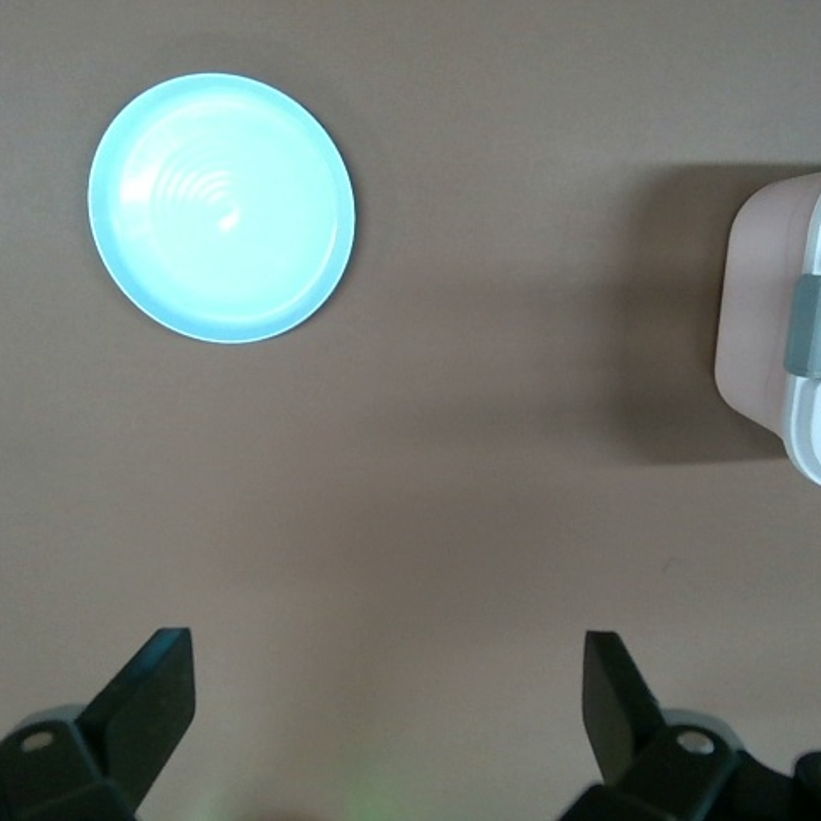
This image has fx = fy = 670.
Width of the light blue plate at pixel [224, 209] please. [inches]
7.3 in
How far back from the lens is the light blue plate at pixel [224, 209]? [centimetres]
48.5 cm
